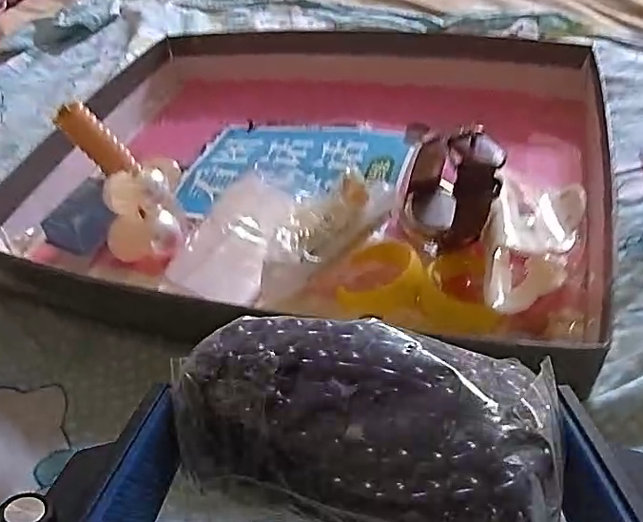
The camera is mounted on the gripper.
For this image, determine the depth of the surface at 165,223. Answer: That's 267 mm.
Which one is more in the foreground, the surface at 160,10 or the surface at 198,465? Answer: That would be the surface at 198,465.
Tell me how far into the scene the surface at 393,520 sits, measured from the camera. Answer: Estimated at 87 mm.
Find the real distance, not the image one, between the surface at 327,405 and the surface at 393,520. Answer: About 22 mm apart.
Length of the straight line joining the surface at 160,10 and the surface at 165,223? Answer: I get 382 mm.
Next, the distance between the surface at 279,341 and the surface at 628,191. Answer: The distance is about 225 mm.
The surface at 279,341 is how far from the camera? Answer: 104 mm, roughly.
